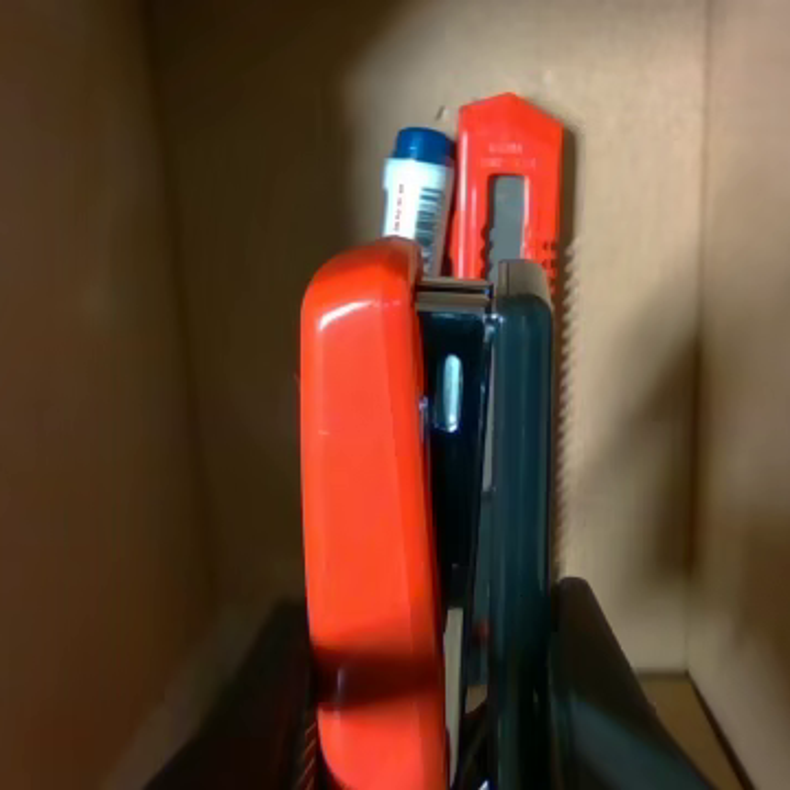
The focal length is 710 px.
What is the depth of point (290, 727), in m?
0.06
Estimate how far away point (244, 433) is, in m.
0.18
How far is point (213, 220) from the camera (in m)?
0.17
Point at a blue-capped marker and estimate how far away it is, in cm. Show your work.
Location: (418, 174)
Opposite edges: (386, 199), (452, 201)
Size in pixels = sqrt((452 - 386)**2 + (201 - 199)**2) = 66 px
Real size ~ 1.5 cm
Distance = focal length * real size / size in pixels = 710 * 1.5 / 66 = 16.1 cm
